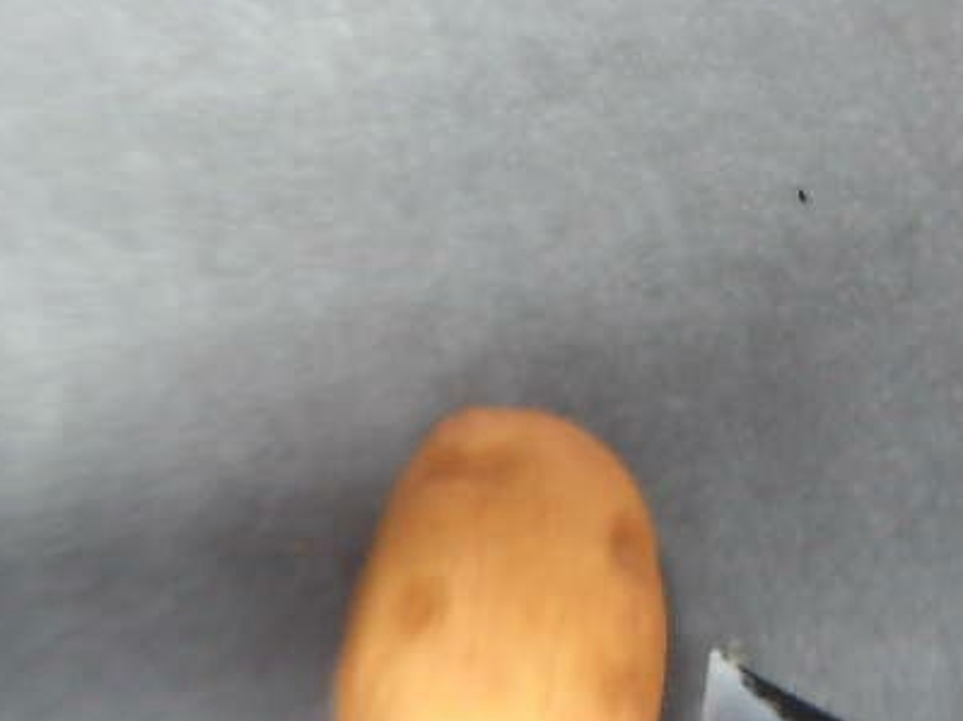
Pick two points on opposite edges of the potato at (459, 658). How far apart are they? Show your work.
Actual span ≈ 5.7 cm
Endpoints: (346, 645), (663, 682)
Span in pixels = √((663 − 346)² + (682 − 645)²) = 319 px
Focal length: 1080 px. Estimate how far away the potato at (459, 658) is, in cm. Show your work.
Distance = focal length × actual span / span in pixels = 1080 × 5.7 / 319 = 19.3 cm
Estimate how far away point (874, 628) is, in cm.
24.5
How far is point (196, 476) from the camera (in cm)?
25.6
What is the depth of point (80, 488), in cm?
25.5
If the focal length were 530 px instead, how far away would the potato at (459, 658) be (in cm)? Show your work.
Distance = focal length × actual span / span in pixels = 530 × 5.7 / 319 = 9.5 cm
